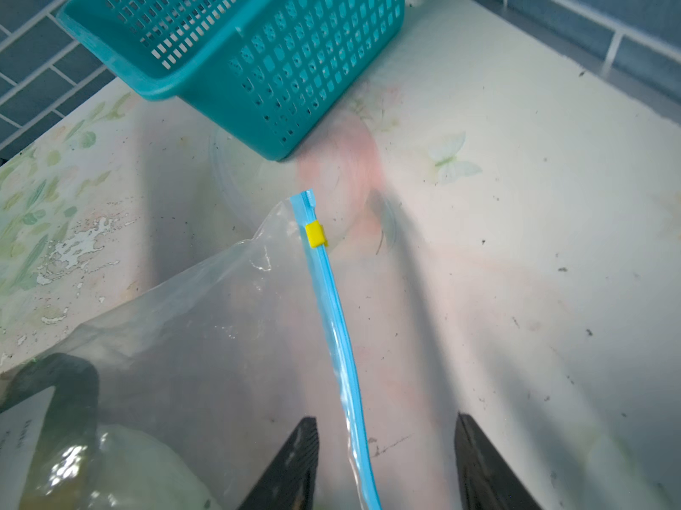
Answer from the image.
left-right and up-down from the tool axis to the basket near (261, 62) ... 7.9cm to the left, then 11.6cm up
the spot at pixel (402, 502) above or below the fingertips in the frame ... below
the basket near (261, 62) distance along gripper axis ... 17.5cm
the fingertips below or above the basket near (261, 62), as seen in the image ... below
